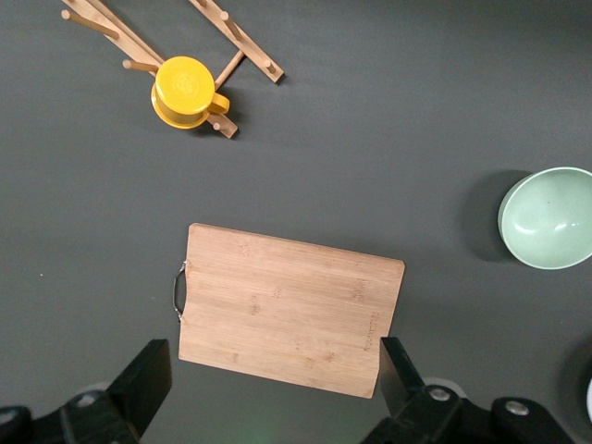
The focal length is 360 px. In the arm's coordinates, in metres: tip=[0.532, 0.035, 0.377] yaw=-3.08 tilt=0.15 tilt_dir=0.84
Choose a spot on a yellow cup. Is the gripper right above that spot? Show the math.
Yellow cup: pixel (183, 94)
Going straight down, the gripper lands at: (320, 217)
Gap right in the image ≈ -0.149 m
Gap up in the image ≈ 0.164 m
Image right, in the arm's axes = (cos(yaw), sin(yaw)) = (cos(-3.08), sin(-3.08)) = (-0.998, -0.062)
Image up, in the arm's axes = (-sin(yaw), cos(yaw)) = (0.062, -0.998)
Move = gap right × image right + gap up × image up = -0.149 × (-0.998, -0.062) + 0.164 × (0.062, -0.998) = (0.159, -0.154) m
Target = tip + move = (0.532, 0.035) + (0.159, -0.154) = (0.691, -0.119) m
Distance to move = √(0.159² + (-0.154)²) = 0.221 m
Lined up (within 0.02 m)? 0.221 ≥ 0.02, so no
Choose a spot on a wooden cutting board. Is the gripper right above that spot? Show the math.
Wooden cutting board: pixel (284, 310)
Going straight down, the gripper lands at: (320, 217)
Gap right in the image ≈ -0.057 m
Gap up in the image ≈ -0.146 m
Image right, in the arm's axes = (cos(yaw), sin(yaw)) = (cos(-3.08), sin(-3.08)) = (-0.998, -0.062)
Image up, in the arm's axes = (-sin(yaw), cos(yaw)) = (0.062, -0.998)
Move = gap right × image right + gap up × image up = -0.057 × (-0.998, -0.062) + (-0.146) × (0.062, -0.998) = (0.048, 0.149) m
Target = tip + move = (0.532, 0.035) + (0.048, 0.149) = (0.580, 0.184) m
Distance to move = √(0.048² + 0.149²) = 0.157 m
Lined up (within 0.02 m)? 0.157 ≥ 0.02, so no
